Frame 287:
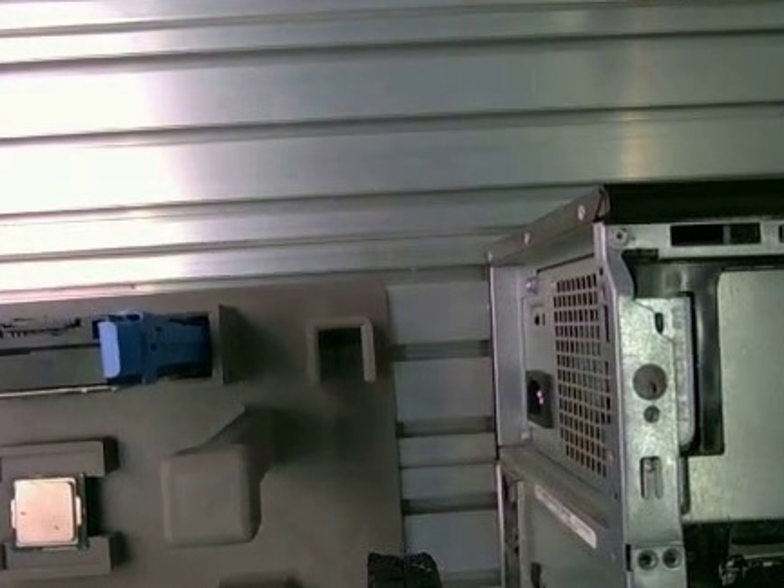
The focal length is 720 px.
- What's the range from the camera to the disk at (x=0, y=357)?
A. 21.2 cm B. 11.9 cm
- A
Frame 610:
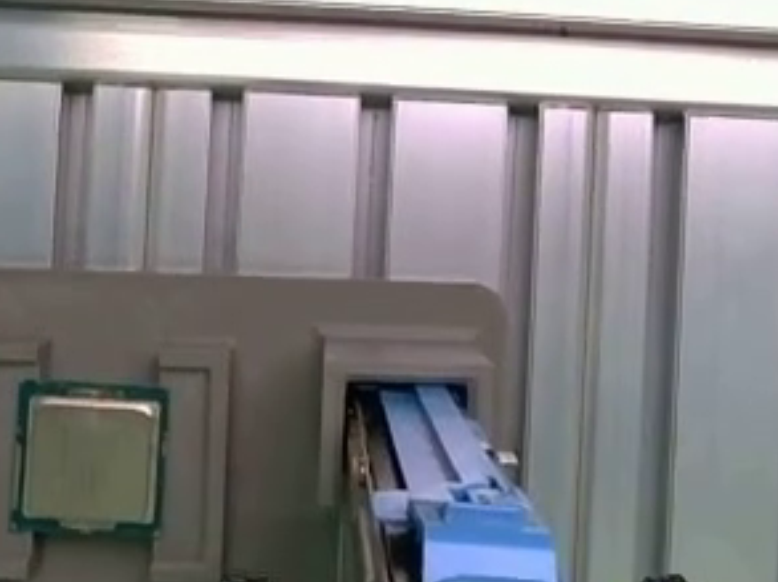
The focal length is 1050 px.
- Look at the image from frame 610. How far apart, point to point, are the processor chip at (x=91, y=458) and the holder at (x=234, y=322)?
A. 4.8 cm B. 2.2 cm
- A
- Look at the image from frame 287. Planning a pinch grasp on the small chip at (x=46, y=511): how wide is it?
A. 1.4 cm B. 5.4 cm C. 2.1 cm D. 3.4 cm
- D
